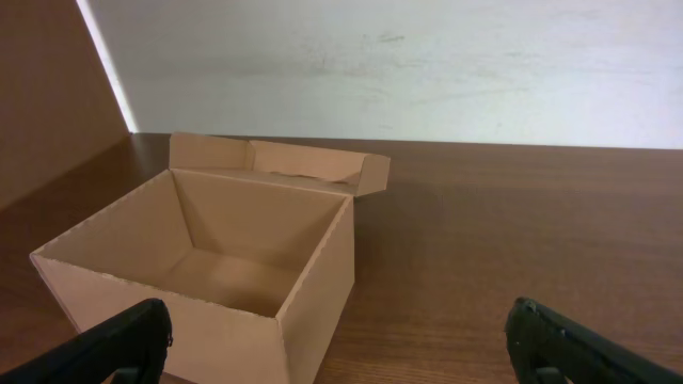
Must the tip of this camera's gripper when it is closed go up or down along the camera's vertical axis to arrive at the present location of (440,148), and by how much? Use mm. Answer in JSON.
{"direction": "up", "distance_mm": 107}

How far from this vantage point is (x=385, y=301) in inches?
12.19

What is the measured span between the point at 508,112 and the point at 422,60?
0.547 ft

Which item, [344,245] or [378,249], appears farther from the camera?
[378,249]

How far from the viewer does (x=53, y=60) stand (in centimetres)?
54.6

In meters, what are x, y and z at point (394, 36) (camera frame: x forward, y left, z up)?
(0.539, -0.081, 0.244)

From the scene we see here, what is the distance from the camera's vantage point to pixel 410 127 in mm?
610

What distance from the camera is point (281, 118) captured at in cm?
64.8

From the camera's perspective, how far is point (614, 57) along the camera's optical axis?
497 mm

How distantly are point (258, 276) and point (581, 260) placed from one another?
32.1 centimetres

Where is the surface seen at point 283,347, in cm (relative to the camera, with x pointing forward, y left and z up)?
(19.1, 3.3, -8.5)

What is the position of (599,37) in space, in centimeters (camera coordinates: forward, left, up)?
(48.8, -36.5, 22.1)

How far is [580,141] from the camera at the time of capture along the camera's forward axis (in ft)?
1.865

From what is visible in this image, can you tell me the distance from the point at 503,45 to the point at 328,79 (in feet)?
0.912

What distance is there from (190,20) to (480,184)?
541 millimetres

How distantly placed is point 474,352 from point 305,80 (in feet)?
1.611

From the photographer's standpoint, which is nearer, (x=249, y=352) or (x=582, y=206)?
(x=249, y=352)

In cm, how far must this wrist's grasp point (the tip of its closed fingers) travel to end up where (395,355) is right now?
19.6

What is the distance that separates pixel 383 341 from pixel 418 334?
3.0cm

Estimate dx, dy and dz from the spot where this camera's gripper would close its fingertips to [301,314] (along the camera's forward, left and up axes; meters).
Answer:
(0.113, 0.024, -0.039)

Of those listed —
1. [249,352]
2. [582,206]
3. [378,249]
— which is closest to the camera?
[249,352]

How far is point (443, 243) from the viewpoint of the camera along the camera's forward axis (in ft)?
1.219

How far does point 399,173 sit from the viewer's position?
1.674 feet

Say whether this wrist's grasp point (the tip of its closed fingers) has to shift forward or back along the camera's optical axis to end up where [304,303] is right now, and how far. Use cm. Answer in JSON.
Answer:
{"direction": "forward", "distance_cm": 11.7}

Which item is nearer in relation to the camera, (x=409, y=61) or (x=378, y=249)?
(x=378, y=249)

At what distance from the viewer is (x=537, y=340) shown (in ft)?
0.267

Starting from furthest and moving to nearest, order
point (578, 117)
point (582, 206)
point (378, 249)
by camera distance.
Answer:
point (578, 117) > point (582, 206) > point (378, 249)
